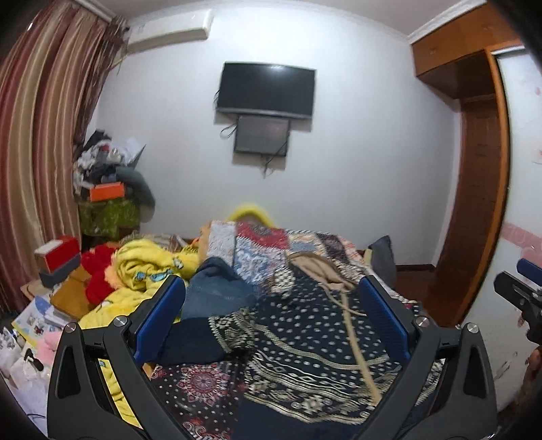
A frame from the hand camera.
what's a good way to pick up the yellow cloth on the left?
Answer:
pinch a fold and lift slowly
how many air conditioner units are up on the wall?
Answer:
there's just one.
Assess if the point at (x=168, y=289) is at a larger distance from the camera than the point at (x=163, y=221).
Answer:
No
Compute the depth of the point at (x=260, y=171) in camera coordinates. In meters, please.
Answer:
1.579 m
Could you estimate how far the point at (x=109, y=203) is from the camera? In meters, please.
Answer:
1.139 m
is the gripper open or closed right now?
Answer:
it's open
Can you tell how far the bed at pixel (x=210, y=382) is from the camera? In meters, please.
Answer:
0.290 m
